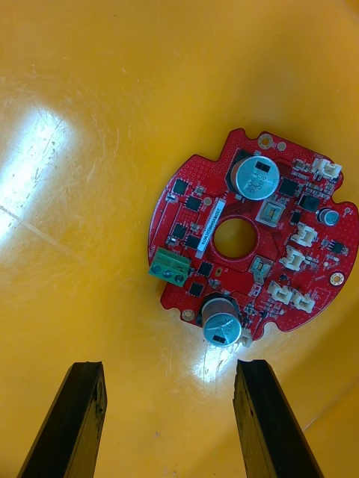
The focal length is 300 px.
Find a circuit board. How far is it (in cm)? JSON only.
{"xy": [302, 249], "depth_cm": 12.6}
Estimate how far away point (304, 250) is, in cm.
12.6
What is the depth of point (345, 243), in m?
0.13
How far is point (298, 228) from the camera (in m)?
0.12
